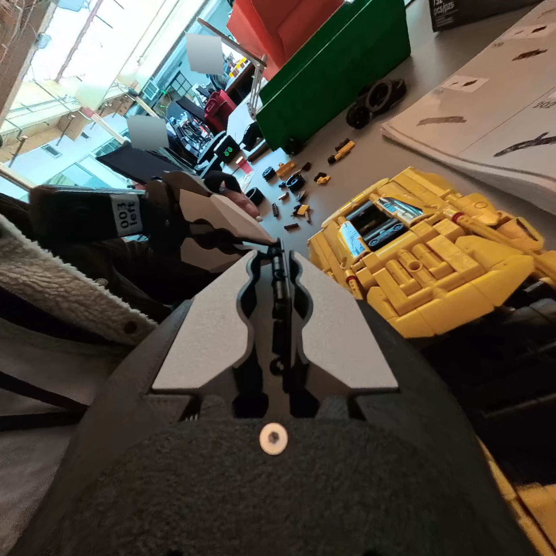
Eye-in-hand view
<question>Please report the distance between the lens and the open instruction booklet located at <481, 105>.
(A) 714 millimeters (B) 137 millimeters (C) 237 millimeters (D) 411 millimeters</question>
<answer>(C)</answer>
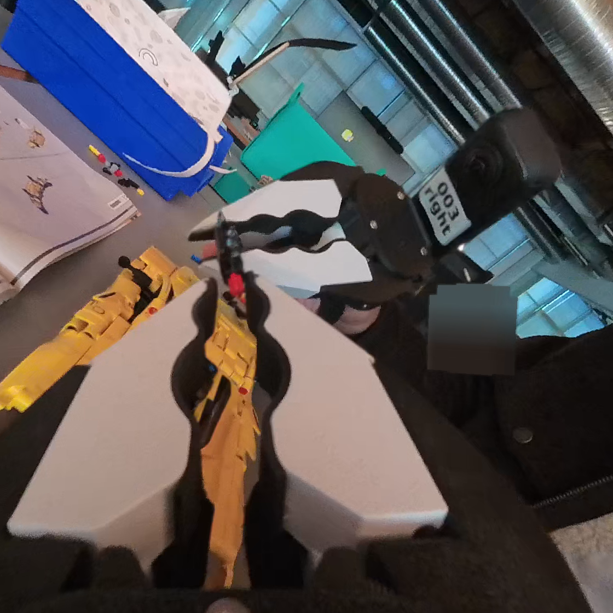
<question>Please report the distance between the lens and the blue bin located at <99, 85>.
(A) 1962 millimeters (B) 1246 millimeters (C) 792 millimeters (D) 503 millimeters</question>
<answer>(D)</answer>
